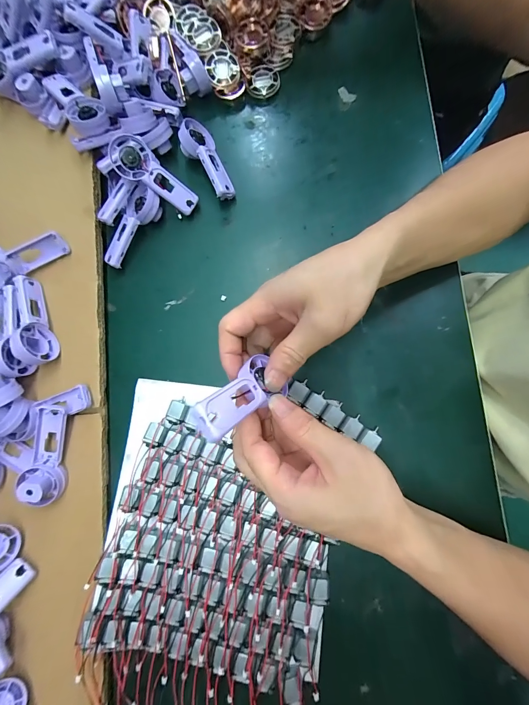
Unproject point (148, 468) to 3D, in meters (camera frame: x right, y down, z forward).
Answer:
(-0.113, 0.113, 0.297)

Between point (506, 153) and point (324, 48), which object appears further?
point (324, 48)

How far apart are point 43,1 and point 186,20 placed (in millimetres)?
144

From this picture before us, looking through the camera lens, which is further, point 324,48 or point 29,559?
point 324,48

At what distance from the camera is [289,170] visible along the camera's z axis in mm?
354

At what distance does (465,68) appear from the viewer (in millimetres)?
427

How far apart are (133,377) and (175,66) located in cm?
35.7

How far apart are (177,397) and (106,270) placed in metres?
0.166

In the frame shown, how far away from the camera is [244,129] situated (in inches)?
14.07

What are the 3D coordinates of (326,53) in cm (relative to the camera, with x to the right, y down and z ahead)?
(7.4, -35.6, 36.4)

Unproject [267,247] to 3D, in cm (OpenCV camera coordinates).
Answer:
(0.4, -11.7, 33.9)

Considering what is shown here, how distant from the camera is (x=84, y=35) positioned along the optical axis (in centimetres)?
32.9

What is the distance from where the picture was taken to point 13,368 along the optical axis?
0.973ft

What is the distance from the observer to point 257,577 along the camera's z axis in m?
0.271

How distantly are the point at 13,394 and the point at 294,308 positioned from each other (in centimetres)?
27.0

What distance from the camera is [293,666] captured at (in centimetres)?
26.4

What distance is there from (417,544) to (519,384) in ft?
0.554

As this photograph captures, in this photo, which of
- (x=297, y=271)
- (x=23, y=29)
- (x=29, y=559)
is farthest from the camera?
(x=23, y=29)

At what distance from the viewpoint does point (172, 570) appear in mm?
279

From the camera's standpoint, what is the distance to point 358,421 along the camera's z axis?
11.36 inches

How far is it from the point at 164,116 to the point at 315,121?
172mm

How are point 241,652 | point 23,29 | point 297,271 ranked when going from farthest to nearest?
point 23,29
point 241,652
point 297,271
